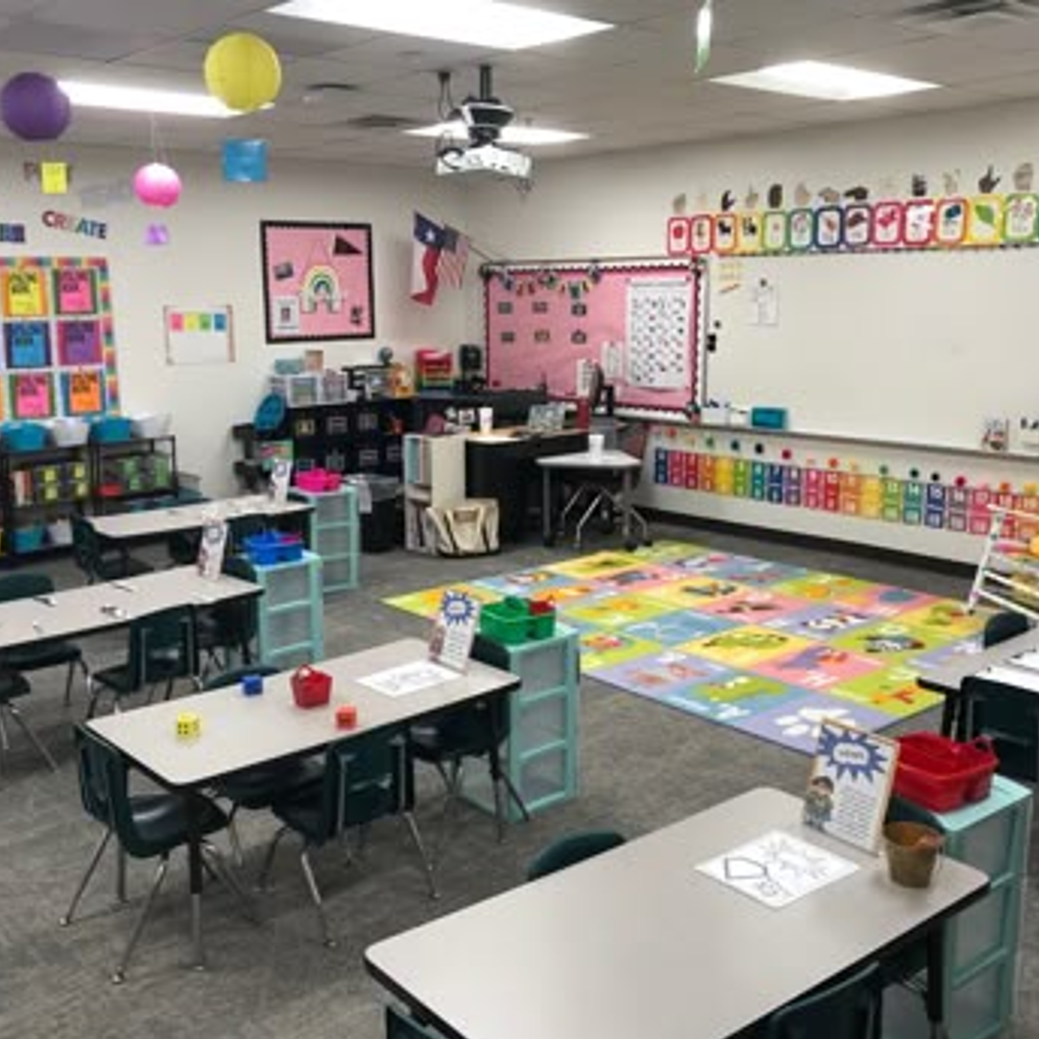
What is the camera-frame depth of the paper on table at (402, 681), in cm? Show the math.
Opposite edges: (357, 682), (459, 673)
Actual size parallel to the image plane ~ 39.3 cm
Size in pixels = sqrt((459 - 357)**2 + (682 - 673)**2) = 102 px
Focal length ~ 1140 px
Distance from the camera = focal length * actual size / size in pixels = 1140 * 39.3 / 102 = 439.2 cm
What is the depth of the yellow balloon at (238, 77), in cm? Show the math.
Opposite edges: (242, 32), (242, 113)
Actual size parallel to the image plane ~ 30.0 cm
Size in pixels = 113 - 32 = 81 px
Distance from the camera = focal length * actual size / size in pixels = 1140 * 30.0 / 81 = 422.2 cm
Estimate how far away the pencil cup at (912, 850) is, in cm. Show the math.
Opposite edges: (911, 821), (911, 888)
Actual size parallel to the image plane ~ 16.1 cm
Size in pixels = 888 - 821 = 67 px
Distance from the camera = focal length * actual size / size in pixels = 1140 * 16.1 / 67 = 273.9 cm
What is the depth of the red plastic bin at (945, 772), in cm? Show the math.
Opposite edges: (894, 771), (995, 770)
Actual size parallel to the image plane ~ 27.7 cm
Size in pixels = sqrt((995 - 894)**2 + (771 - 770)**2) = 101 px
Distance from the camera = focal length * actual size / size in pixels = 1140 * 27.7 / 101 = 312.7 cm
